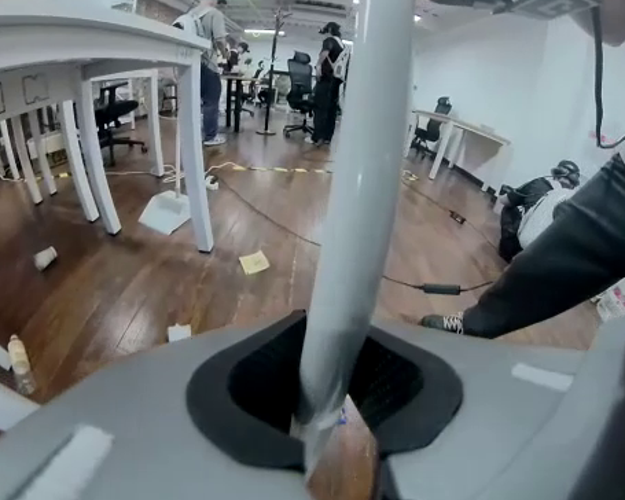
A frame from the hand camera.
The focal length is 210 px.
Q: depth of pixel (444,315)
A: About 2.6 feet
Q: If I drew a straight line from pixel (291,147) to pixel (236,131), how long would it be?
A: About 3.3 feet
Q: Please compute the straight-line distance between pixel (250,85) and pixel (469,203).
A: About 15.0 feet
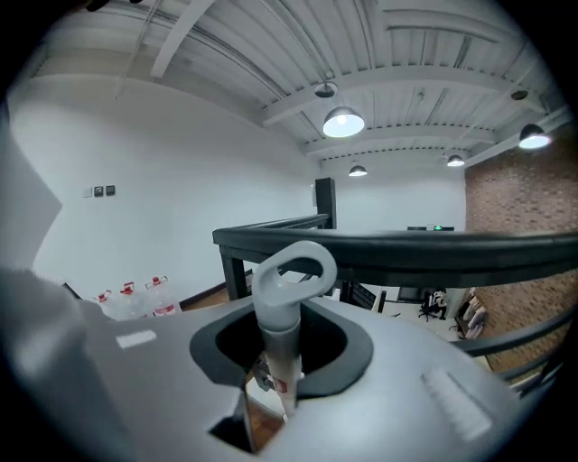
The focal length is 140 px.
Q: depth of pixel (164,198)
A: About 3.8 feet
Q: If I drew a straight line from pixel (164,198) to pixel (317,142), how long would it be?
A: About 12.8 feet
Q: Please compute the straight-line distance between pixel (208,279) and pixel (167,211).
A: About 3.3 feet
